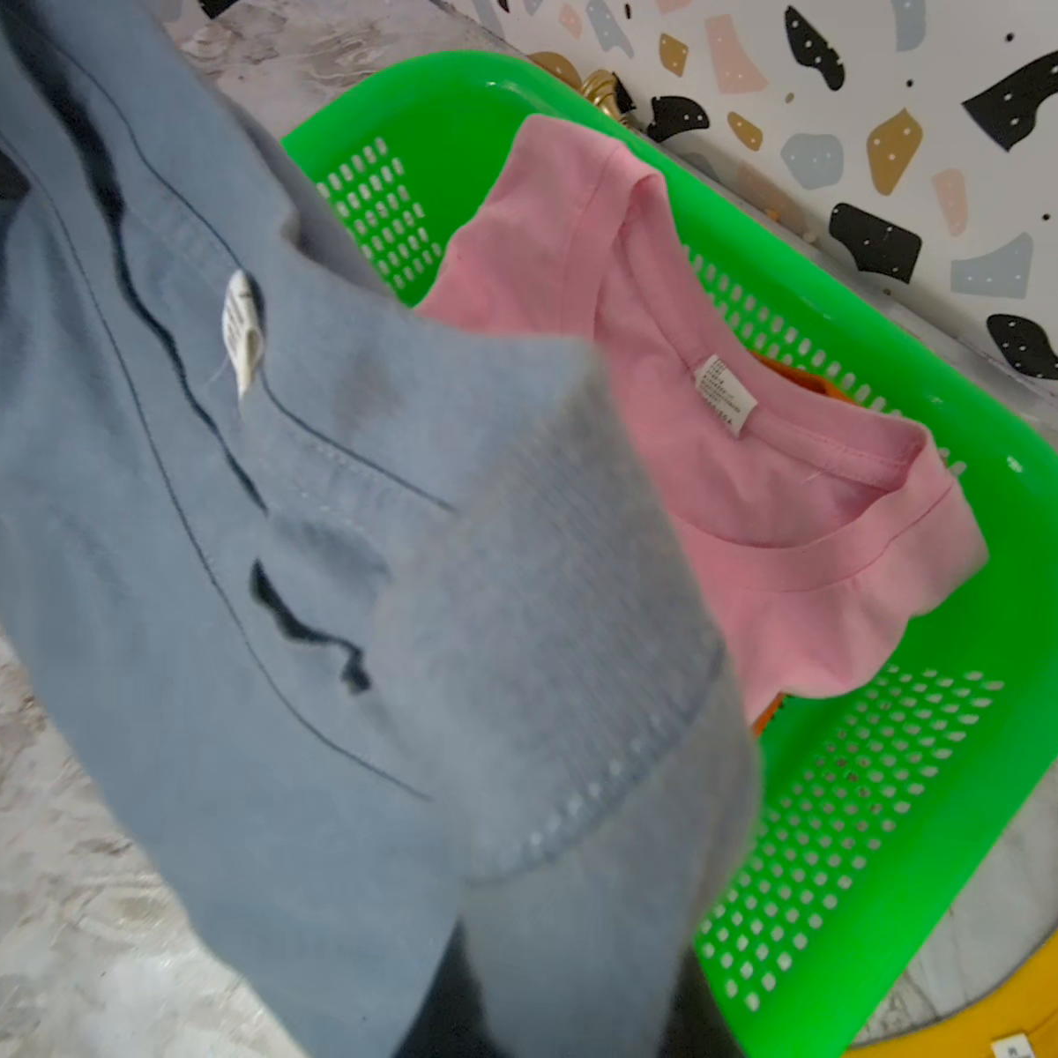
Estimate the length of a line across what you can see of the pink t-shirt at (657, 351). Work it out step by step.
Real size ~ 24.3 cm
Endpoints: (507, 165), (895, 646)
Size in the image = sqrt((895 - 507)**2 + (646 - 165)**2) = 618 px
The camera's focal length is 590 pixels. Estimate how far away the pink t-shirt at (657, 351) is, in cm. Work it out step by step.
Distance = focal length * real size / size in the image = 590 * 24.3 / 618 = 23.2 cm
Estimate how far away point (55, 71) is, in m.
0.129
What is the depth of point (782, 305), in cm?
24.3
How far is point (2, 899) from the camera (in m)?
0.279
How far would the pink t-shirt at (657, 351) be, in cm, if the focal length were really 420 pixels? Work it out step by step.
Distance = focal length * real size / size in the image = 420 * 24.3 / 618 = 16.5 cm
